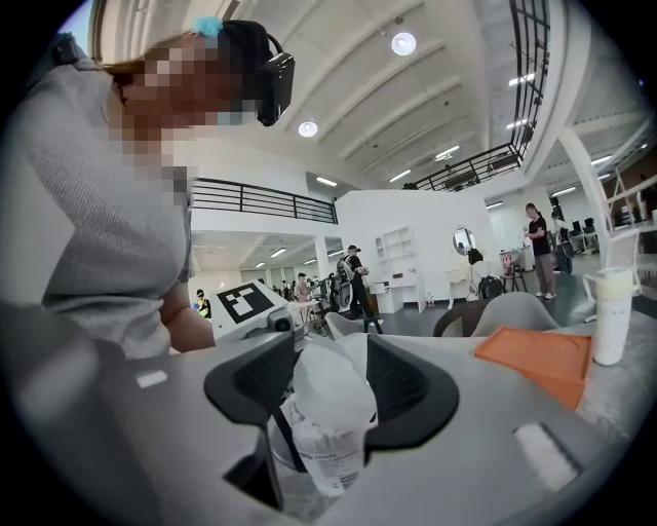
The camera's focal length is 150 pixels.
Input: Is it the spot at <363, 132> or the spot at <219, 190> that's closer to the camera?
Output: the spot at <219, 190>
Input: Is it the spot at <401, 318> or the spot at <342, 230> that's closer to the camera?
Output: the spot at <401, 318>
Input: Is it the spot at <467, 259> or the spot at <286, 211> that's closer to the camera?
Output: the spot at <467, 259>
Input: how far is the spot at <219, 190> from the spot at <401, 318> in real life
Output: 4.95 metres
